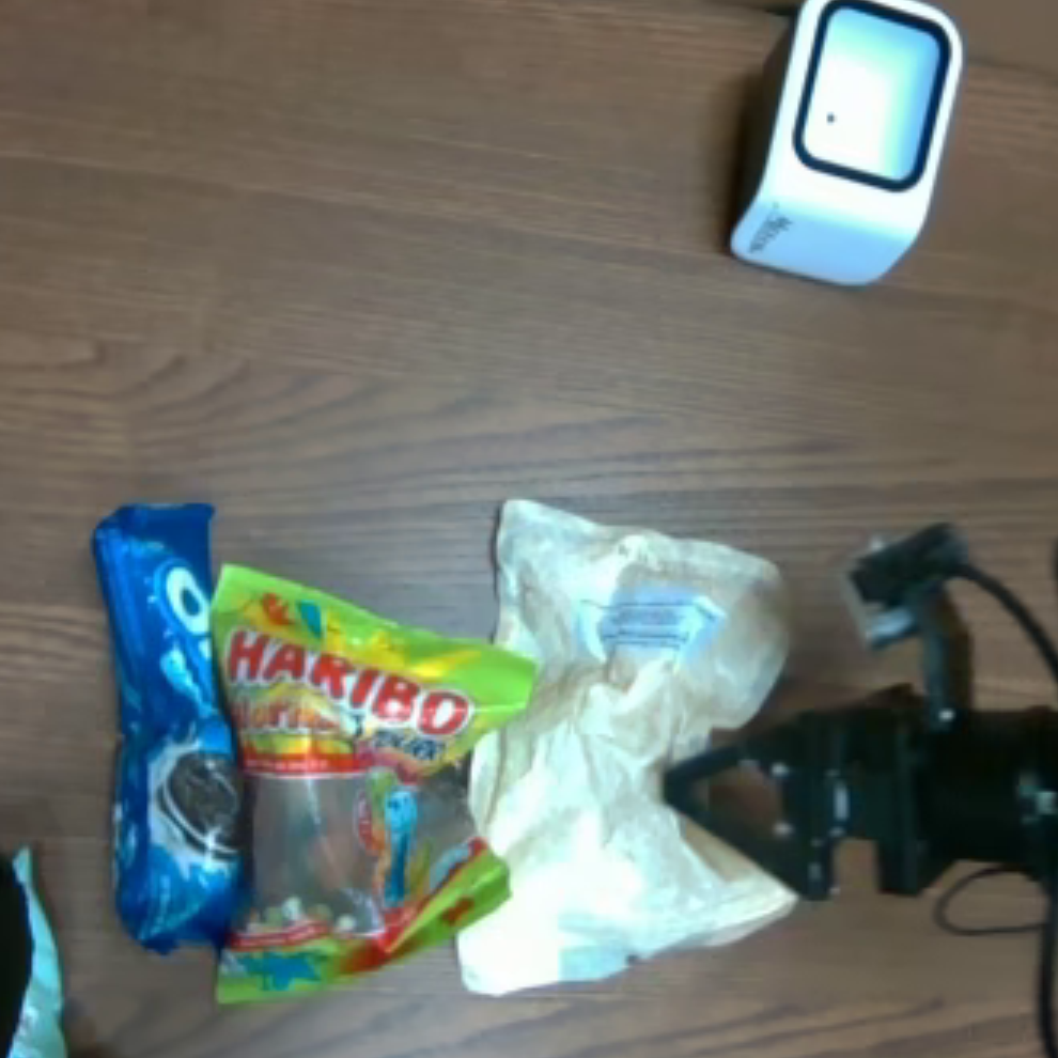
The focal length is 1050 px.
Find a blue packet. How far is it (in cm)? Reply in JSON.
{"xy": [177, 812], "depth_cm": 42.3}
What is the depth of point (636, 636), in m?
0.48
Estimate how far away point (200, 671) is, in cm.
44.1
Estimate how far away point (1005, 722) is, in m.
0.38
